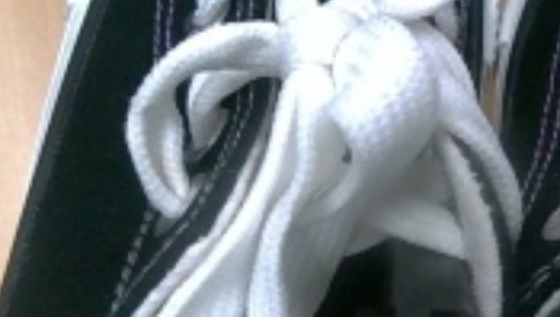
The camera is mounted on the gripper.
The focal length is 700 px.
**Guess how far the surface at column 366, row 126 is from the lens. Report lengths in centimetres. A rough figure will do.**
It's 9 cm away.

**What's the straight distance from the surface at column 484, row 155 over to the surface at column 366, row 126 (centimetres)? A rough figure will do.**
It's about 2 cm.

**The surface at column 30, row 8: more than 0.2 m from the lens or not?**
Yes.

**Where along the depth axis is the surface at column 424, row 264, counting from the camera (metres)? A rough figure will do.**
Estimated at 0.09 m.

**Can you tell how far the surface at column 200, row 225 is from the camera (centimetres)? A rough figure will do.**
I'd estimate 11 cm.

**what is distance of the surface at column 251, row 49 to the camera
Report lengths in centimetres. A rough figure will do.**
That's 10 cm.

